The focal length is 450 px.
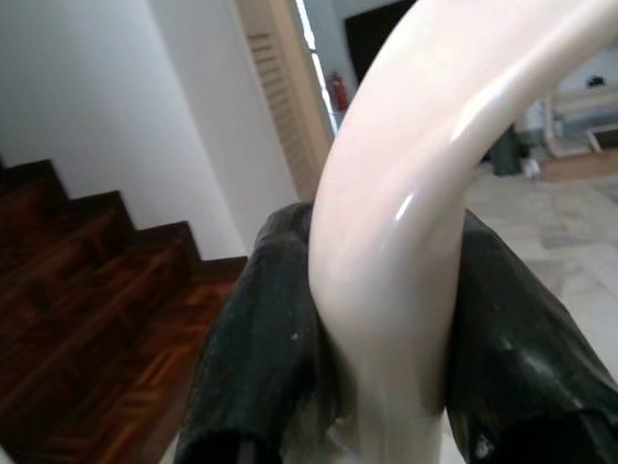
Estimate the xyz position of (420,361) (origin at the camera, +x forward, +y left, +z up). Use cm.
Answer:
(6.3, -1.6, -1.8)

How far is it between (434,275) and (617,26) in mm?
42

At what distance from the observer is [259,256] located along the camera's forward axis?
6.5 cm

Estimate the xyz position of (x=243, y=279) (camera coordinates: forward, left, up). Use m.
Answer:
(0.068, 0.010, -0.007)

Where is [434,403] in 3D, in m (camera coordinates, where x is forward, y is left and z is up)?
(0.070, -0.020, -0.027)

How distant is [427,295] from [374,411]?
0.022m

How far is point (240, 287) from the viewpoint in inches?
2.46

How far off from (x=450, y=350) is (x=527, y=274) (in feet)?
0.054

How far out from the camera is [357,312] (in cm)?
5.7

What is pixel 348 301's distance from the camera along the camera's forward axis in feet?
0.188

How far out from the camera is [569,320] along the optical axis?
0.062 meters

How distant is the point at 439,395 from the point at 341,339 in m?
0.022

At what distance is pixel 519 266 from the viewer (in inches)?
2.69

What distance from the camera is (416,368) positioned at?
0.063 metres

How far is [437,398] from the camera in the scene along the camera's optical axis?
7.0cm

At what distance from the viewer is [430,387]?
67 mm
